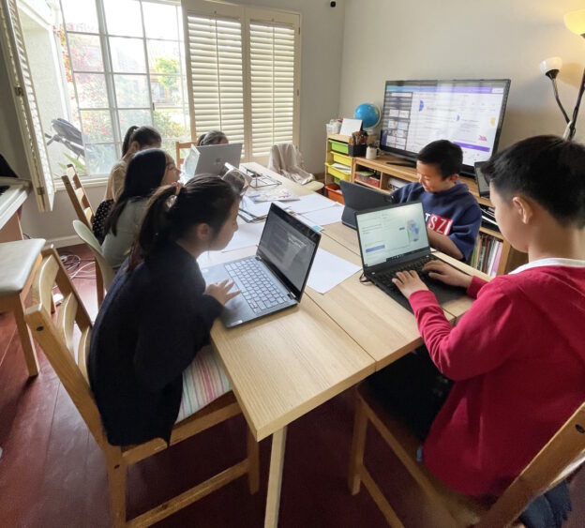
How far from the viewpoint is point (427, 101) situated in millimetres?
2824

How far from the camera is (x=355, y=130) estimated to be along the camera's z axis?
11.2ft

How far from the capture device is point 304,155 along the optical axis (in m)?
4.03

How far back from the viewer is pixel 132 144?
6.85ft

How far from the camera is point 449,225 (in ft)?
5.16

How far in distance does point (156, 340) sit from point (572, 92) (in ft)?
8.93

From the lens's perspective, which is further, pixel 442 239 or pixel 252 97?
pixel 252 97

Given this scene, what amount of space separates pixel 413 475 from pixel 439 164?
3.99 feet

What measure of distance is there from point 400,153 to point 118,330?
9.71 feet

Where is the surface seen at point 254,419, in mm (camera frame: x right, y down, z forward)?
(-74, 304, 674)

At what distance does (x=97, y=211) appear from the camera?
191cm

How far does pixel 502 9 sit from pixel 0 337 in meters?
3.80

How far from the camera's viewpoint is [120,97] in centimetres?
300

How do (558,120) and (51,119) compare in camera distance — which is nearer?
(558,120)

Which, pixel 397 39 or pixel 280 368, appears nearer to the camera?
pixel 280 368

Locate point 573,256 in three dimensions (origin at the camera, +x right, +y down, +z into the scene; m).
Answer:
(0.59, -0.02, 0.73)

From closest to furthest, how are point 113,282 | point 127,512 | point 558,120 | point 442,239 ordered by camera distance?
point 113,282 → point 127,512 → point 442,239 → point 558,120

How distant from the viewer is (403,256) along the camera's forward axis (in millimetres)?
1199

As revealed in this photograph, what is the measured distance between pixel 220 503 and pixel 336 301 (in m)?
0.84

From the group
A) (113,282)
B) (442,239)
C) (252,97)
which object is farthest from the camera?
(252,97)

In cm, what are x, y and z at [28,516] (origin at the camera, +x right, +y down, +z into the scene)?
(-88, 85, 116)

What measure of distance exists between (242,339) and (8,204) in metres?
2.01

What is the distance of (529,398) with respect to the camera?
706 millimetres
